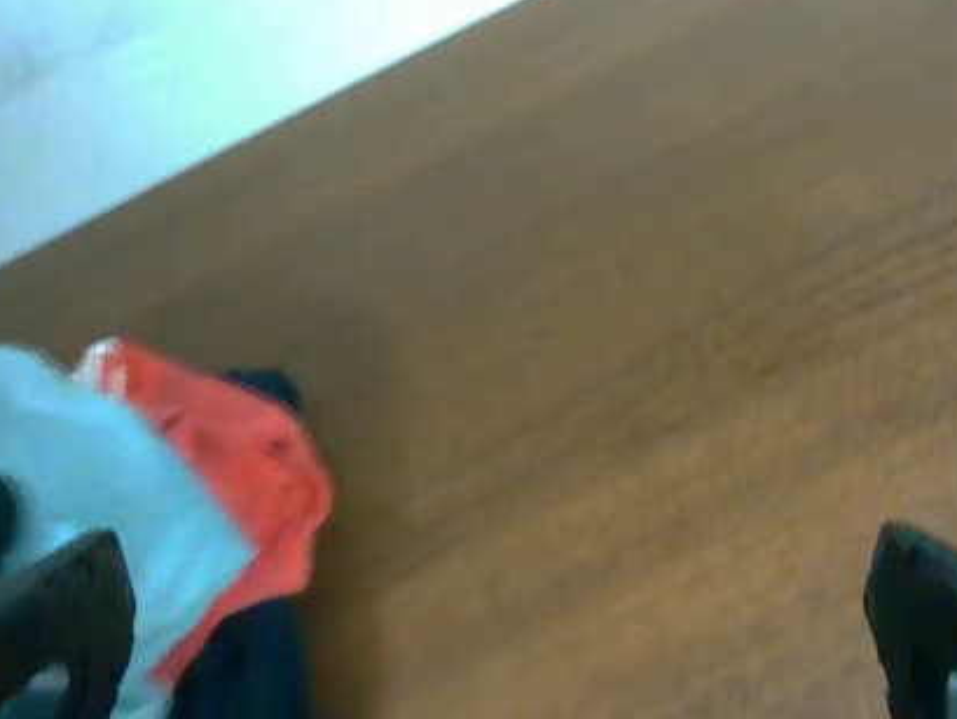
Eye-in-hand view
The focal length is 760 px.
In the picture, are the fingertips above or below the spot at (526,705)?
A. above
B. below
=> A
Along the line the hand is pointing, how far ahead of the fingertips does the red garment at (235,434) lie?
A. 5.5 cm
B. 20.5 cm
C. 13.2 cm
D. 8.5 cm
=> B
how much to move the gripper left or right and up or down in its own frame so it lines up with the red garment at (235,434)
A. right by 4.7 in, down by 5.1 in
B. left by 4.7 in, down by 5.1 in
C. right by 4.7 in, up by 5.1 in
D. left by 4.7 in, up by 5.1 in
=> B
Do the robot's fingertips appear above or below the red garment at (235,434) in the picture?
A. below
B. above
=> A
